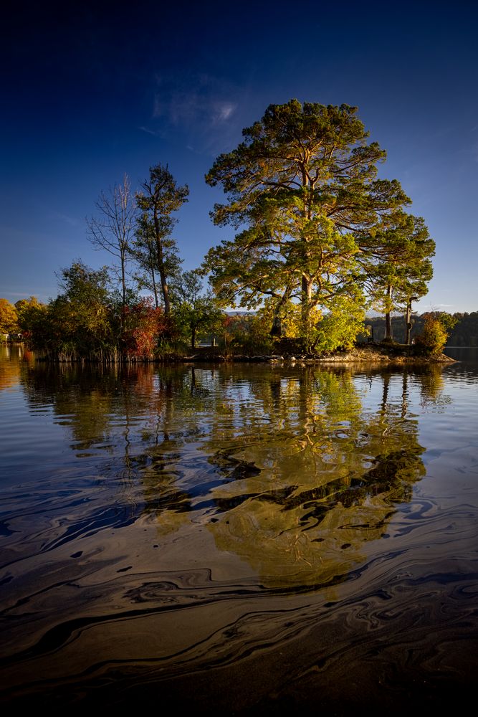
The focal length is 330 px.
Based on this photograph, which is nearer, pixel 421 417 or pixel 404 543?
pixel 404 543

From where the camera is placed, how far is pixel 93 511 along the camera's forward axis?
272 cm

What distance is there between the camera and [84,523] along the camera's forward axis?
2547mm

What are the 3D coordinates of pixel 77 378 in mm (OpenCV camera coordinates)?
(-6653, 839, 13484)

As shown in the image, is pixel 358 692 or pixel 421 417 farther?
pixel 421 417

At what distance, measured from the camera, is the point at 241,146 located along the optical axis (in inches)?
902

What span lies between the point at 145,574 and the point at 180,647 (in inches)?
23.0

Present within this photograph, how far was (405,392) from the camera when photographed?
989 centimetres

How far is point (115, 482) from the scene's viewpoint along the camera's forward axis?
10.9 feet

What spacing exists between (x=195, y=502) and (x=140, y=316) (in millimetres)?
21687

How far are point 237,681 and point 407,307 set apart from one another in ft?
116

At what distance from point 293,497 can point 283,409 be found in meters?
4.16

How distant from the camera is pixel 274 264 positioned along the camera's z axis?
888 inches

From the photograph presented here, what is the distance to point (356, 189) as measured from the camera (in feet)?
75.9

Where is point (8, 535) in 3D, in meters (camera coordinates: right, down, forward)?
(-1.68, 1.29, 2.39)

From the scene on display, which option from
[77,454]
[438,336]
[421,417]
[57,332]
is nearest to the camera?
[77,454]

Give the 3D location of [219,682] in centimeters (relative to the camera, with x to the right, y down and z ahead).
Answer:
(-8, 130, 132)

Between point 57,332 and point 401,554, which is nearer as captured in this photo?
point 401,554

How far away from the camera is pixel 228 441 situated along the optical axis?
4766 millimetres

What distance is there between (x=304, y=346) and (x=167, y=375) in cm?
1261

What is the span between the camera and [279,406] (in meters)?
7.43

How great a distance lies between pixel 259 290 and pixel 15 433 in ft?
69.0

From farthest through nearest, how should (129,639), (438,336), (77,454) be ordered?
(438,336) > (77,454) > (129,639)
